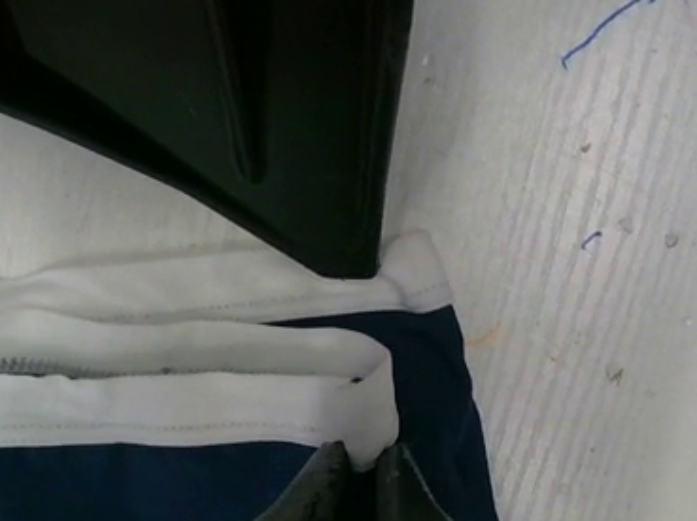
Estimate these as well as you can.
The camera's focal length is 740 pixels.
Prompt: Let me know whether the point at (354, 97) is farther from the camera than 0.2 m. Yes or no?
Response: no

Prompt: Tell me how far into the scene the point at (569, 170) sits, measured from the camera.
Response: approximately 0.159 m

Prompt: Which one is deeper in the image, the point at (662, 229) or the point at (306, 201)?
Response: the point at (662, 229)

